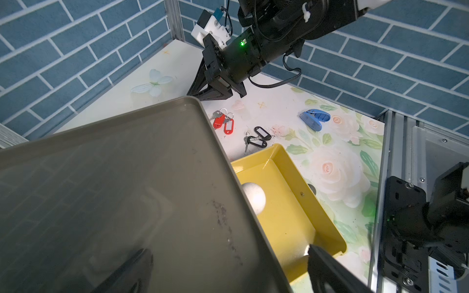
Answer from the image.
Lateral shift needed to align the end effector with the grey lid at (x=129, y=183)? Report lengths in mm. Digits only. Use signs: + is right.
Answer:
-74
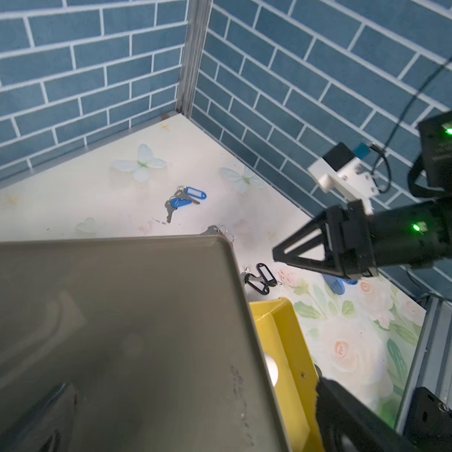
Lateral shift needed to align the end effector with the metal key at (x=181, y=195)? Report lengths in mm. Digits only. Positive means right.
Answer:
-28
